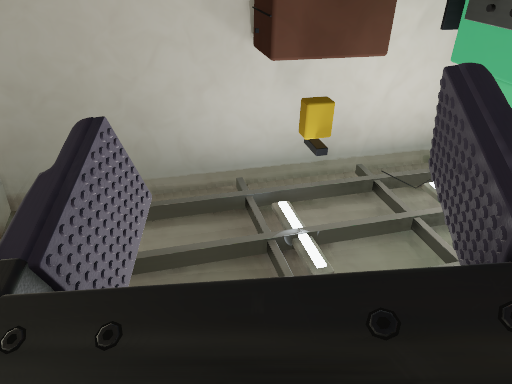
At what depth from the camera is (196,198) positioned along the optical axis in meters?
5.684

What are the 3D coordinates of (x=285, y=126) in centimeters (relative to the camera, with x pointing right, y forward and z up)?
(44.4, 630.0, 98.6)

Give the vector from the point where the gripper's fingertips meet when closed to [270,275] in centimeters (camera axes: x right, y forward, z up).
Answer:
(16.2, 469.1, -97.8)

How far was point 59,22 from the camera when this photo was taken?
15.797 feet

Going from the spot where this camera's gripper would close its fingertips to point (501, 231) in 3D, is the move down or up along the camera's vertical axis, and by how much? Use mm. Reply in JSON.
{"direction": "down", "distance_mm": 23}

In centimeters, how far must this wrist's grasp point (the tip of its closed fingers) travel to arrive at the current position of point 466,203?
5.7

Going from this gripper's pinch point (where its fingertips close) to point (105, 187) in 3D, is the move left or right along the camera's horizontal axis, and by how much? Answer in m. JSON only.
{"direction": "left", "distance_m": 0.049}

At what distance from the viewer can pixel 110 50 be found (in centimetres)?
511.1

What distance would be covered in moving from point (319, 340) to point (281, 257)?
471.7cm

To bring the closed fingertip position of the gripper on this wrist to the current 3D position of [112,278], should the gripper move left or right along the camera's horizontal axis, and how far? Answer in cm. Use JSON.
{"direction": "left", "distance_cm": 4.6}

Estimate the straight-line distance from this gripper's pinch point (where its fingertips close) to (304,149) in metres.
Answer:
6.546

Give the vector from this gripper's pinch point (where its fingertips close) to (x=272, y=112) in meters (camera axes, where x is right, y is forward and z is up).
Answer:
(0.236, 5.995, 1.148)

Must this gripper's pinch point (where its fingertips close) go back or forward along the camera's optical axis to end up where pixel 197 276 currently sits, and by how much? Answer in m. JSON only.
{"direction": "forward", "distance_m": 4.644}

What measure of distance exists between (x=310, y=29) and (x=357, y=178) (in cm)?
241.2

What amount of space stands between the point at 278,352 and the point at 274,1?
16.233ft

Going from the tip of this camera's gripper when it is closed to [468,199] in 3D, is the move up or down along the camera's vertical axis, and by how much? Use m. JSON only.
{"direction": "down", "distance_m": 0.017}

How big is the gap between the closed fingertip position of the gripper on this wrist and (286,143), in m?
6.383

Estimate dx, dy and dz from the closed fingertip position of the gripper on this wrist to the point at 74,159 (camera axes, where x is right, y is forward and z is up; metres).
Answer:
(-0.054, -0.017, -0.007)

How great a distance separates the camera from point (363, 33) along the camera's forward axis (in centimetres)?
499.3

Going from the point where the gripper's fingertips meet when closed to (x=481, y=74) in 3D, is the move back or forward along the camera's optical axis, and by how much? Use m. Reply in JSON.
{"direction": "back", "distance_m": 0.029}
